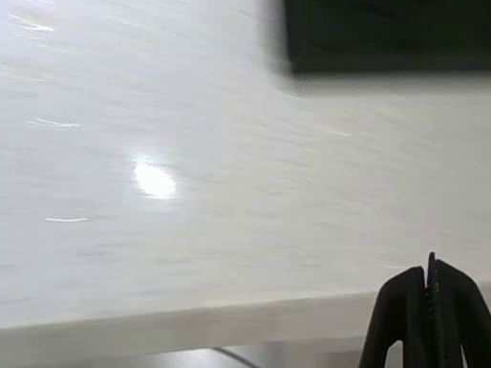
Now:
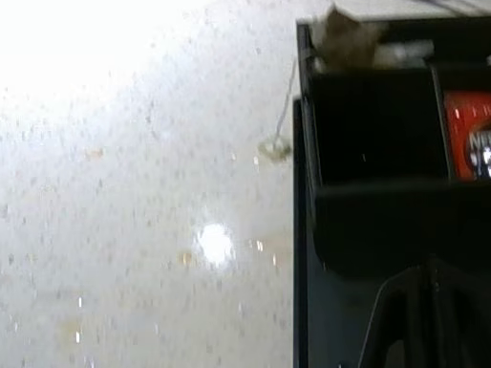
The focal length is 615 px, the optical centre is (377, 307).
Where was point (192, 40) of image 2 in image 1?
out of view
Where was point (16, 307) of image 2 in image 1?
out of view
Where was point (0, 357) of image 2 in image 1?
out of view
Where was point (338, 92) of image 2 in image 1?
out of view
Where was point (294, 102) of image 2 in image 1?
out of view
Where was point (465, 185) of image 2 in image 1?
out of view
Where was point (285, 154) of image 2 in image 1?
out of view
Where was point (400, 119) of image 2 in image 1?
out of view
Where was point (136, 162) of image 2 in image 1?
out of view
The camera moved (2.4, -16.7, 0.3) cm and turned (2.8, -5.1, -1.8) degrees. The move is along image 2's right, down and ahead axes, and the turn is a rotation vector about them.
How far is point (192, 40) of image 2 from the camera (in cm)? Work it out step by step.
Match in image 1: out of view, so can't triangulate
Depth ~ 50.4 cm
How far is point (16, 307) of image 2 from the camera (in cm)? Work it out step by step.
Match in image 1: out of view, so can't triangulate
Depth ~ 37.2 cm
